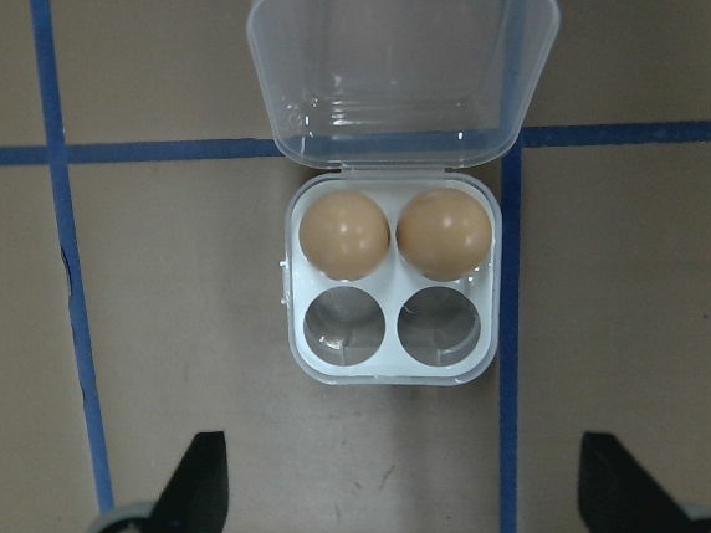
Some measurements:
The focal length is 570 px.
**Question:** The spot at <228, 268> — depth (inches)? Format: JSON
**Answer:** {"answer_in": 12.3}

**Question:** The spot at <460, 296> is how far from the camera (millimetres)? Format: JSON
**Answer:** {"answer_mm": 285}

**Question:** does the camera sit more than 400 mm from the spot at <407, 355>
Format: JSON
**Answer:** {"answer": false}

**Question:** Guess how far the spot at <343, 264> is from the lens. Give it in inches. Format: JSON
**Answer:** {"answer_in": 9.8}

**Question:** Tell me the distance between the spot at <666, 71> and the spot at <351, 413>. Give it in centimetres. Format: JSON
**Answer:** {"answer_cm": 24.1}

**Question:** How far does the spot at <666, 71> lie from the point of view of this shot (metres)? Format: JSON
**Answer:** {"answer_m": 0.284}

